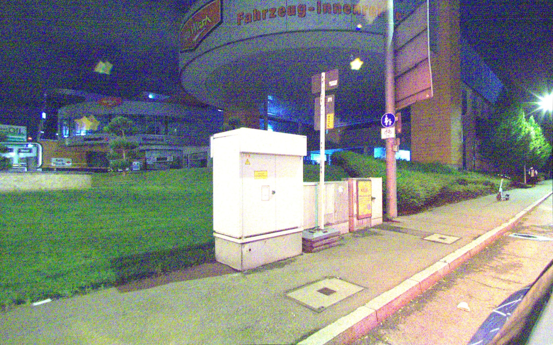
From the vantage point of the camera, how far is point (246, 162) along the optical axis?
3945 mm

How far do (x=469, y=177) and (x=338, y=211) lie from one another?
1698 centimetres

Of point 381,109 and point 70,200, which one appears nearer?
point 70,200

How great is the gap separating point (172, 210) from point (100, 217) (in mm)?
1460

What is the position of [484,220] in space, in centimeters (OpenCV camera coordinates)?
(581, 136, 787)

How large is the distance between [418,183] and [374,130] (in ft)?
118

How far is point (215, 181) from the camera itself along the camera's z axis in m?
4.33

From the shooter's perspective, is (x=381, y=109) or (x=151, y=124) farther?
(x=151, y=124)

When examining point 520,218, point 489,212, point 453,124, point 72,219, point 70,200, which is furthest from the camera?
point 453,124

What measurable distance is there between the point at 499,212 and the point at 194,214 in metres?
9.48

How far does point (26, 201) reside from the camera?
5.30m

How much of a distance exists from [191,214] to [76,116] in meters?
56.4

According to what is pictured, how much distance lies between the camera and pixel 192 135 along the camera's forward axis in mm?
63302

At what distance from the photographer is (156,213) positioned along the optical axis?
5.98 m

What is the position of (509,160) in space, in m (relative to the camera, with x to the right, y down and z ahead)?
(23.27, -0.85, 28.06)

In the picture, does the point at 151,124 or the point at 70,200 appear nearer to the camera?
the point at 70,200

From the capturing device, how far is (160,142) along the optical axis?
48753mm

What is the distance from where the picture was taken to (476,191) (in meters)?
16.3

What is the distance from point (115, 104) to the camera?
155ft

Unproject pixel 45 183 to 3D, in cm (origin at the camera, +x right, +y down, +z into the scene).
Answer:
(-521, 31, 654)

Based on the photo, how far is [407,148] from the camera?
55.4m

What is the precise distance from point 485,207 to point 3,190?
1415cm

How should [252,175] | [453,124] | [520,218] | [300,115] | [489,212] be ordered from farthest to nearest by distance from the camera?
[300,115], [453,124], [489,212], [520,218], [252,175]
